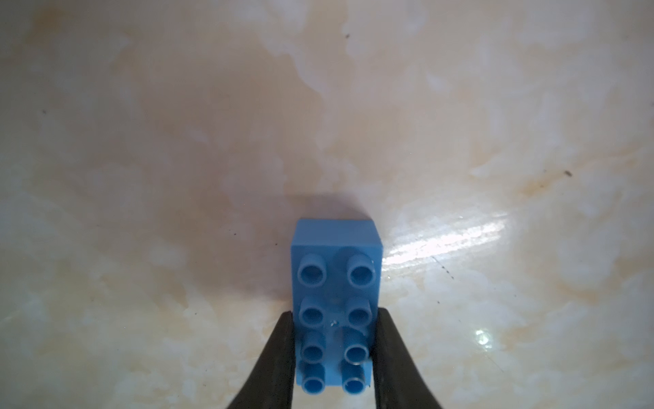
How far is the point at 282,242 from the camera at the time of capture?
0.317ft

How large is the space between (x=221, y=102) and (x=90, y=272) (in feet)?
0.31

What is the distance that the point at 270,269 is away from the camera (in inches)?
3.95

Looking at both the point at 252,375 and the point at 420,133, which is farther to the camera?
the point at 420,133

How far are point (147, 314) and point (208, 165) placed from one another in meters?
0.08

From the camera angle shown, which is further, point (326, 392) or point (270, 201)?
point (326, 392)

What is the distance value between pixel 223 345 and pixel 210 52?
12.1cm

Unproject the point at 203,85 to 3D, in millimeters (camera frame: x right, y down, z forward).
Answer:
(-43, -36, 79)

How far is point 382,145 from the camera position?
3.34 inches

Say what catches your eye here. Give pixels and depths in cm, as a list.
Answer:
- blue brick (338,269): 7.8 cm

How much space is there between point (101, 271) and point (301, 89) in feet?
0.38

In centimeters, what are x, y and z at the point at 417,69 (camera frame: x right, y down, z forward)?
(3.0, -4.0, 7.8)

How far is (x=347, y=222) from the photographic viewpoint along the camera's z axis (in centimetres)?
9.0

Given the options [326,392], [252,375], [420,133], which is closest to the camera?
[252,375]

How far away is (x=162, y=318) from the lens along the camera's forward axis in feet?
0.36

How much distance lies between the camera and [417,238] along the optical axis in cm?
9.6

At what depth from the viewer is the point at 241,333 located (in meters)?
0.11

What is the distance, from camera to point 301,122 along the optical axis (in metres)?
0.08
